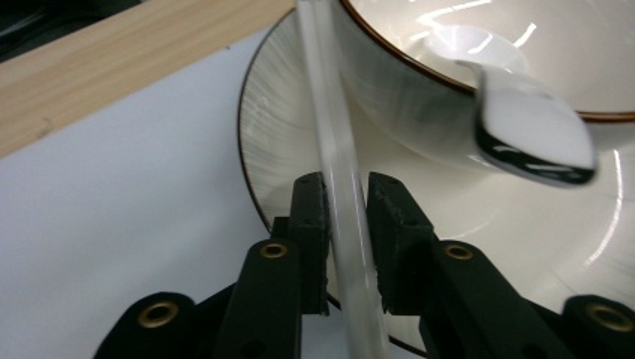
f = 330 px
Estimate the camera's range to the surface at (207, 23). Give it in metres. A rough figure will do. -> 0.21
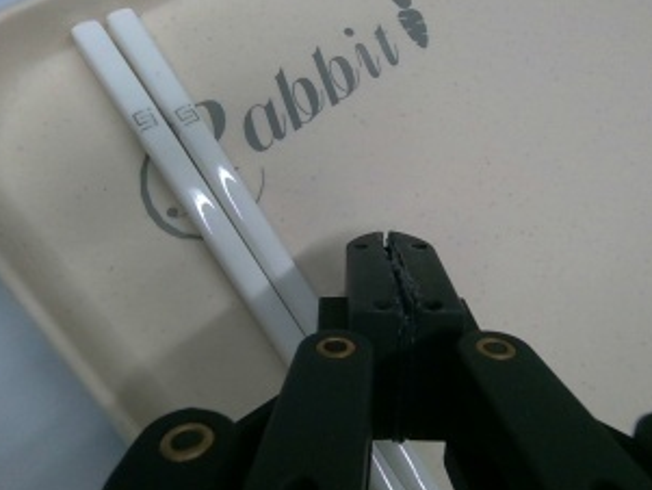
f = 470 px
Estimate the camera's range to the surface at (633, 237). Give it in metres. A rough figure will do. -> 0.14
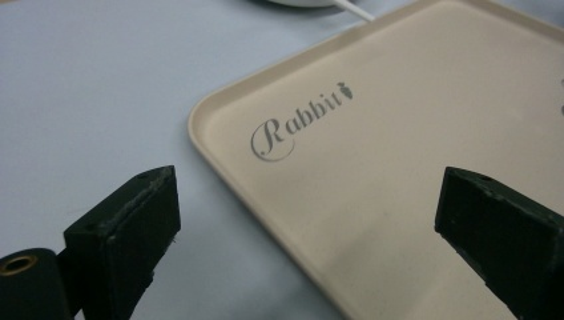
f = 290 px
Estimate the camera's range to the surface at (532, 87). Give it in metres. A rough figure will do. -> 0.26
